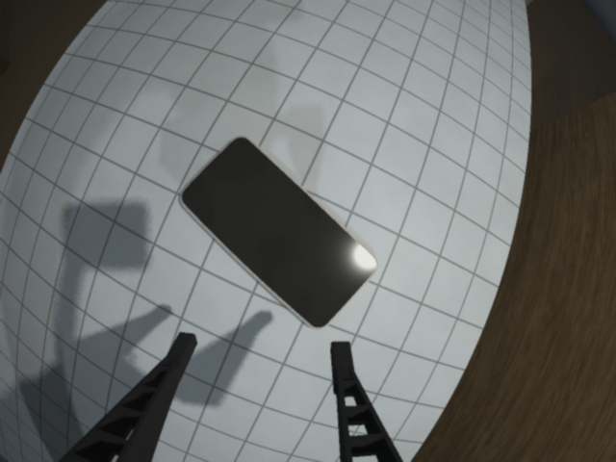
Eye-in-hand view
The phone at <278, 232> is at a depth of 0.19m.
Pixel <64, 94> is at a depth of 0.19m.
Pixel <160, 100> is at a depth of 0.20m.
Pixel <362, 319> is at a depth of 0.20m.
Pixel <7, 294> is at a depth of 0.17m.
Pixel <182, 109> is at a depth of 0.20m.
The distance from the camera to pixel <266, 452> is 0.19m.
The distance between the lens and pixel <311, 395> is 0.20m.
